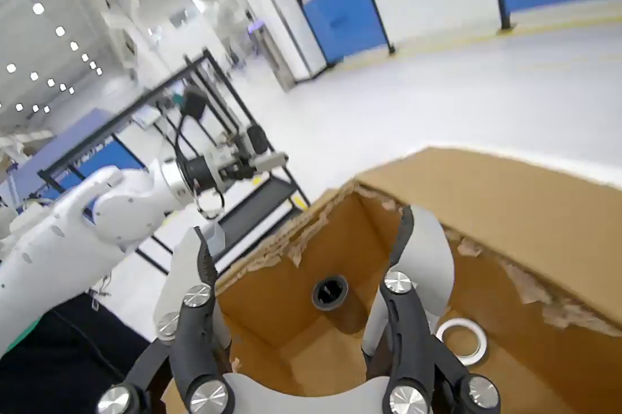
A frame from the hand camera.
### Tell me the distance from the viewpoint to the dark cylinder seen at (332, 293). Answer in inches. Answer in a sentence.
Looking through the camera, the dark cylinder seen at (332, 293) is about 13.7 inches away.

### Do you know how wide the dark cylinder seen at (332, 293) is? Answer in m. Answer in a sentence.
The physical width of the dark cylinder seen at (332, 293) comes out to 0.043 metres.

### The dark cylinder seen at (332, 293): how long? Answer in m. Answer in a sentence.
From one end to the other, the dark cylinder seen at (332, 293) is roughly 0.083 metres.

